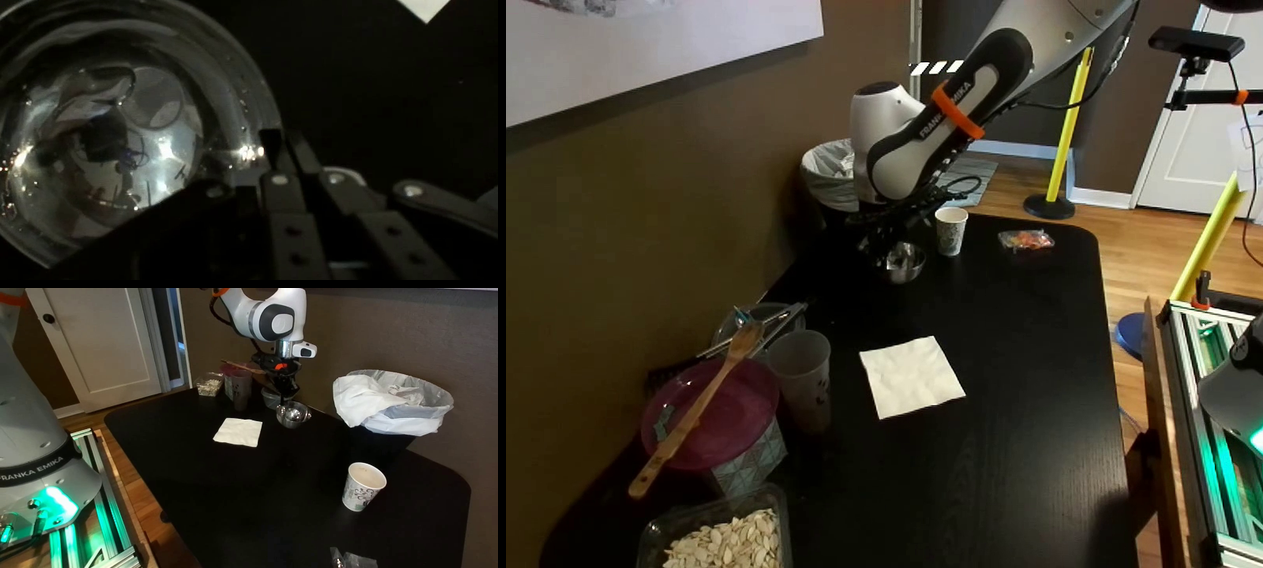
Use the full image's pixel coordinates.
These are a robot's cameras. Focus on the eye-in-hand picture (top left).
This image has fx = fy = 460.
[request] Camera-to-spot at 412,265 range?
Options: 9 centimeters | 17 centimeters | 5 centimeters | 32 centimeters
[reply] 9 centimeters
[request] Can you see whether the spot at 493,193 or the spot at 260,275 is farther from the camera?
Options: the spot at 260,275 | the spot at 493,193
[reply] the spot at 493,193
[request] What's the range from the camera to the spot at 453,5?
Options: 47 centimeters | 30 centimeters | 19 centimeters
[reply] 30 centimeters
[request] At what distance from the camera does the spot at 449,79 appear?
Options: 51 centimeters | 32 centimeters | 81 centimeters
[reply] 32 centimeters
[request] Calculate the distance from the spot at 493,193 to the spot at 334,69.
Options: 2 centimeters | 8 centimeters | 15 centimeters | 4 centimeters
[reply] 15 centimeters
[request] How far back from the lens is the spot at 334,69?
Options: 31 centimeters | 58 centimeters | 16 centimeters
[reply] 31 centimeters
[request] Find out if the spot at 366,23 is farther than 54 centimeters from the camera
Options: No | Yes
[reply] No
